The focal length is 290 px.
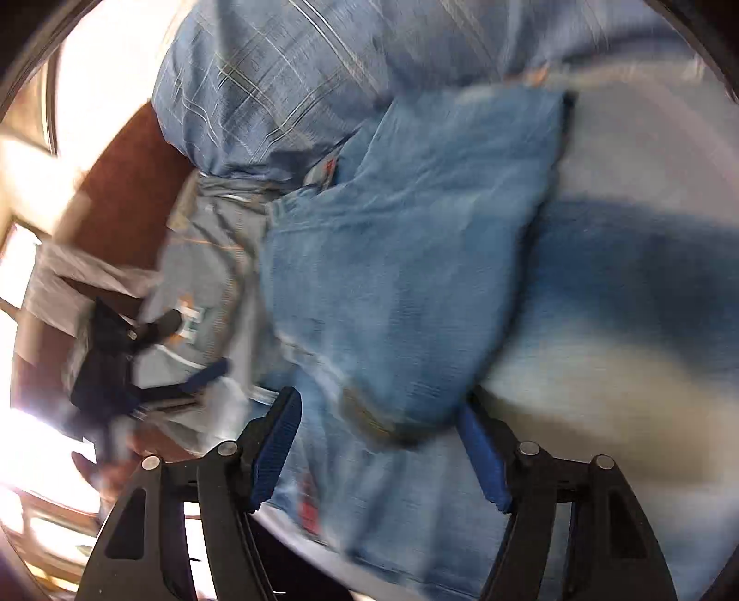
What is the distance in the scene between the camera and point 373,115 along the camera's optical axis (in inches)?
11.17

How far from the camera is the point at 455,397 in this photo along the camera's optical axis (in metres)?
0.106

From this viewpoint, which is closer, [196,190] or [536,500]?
[536,500]

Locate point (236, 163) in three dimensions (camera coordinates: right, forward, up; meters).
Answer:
(-0.228, 0.386, 0.251)

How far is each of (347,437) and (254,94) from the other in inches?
17.02

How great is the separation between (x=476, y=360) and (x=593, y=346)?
47 millimetres

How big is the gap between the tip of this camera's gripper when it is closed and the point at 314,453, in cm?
5.9

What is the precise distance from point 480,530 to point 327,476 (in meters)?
0.088

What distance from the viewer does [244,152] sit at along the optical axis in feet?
1.211

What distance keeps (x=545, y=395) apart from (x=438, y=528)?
2.71 inches

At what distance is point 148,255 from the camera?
561 mm

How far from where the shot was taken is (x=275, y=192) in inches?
16.64

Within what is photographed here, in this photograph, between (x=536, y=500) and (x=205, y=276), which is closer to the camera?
(x=536, y=500)

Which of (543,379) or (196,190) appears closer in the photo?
(543,379)

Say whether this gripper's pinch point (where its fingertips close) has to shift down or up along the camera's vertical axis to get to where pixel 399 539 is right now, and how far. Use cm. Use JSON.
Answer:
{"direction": "down", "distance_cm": 6.5}

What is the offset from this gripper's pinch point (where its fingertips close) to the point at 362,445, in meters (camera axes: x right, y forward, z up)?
(-0.007, 0.002, -0.028)

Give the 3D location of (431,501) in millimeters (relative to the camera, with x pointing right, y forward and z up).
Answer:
(24, 99, -78)

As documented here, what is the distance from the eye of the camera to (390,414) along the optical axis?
11.9 cm

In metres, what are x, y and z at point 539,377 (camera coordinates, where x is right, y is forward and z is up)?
(0.061, 0.091, -0.023)

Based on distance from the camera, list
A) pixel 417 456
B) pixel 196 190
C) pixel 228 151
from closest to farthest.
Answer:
pixel 417 456
pixel 228 151
pixel 196 190

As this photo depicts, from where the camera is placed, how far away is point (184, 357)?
418 millimetres

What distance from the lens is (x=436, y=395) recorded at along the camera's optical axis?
0.359 feet

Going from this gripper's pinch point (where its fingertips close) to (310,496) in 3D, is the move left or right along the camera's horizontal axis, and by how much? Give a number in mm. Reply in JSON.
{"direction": "left", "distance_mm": 38}

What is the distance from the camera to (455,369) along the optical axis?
0.106m

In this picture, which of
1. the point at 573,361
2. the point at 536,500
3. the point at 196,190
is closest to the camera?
the point at 536,500

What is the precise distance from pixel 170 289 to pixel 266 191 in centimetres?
30.2

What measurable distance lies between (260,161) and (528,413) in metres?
0.462
